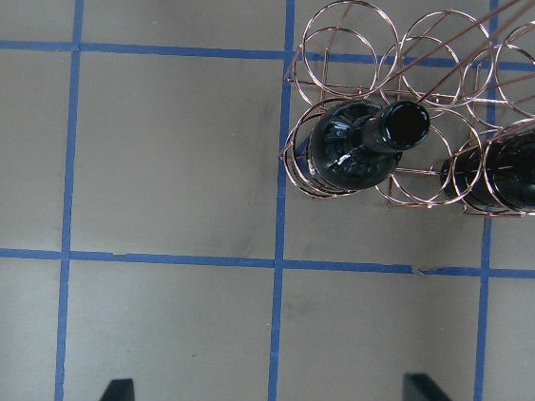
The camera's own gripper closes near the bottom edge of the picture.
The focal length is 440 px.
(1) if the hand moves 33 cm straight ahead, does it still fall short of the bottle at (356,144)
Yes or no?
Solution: no
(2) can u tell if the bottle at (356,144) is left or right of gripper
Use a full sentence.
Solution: To reach the bottle at (356,144), the hand has to go right.
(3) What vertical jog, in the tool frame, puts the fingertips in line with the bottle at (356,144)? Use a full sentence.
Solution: In the end effector's frame, the vertical correction needed to align with the bottle at (356,144) is 9.9 cm up.
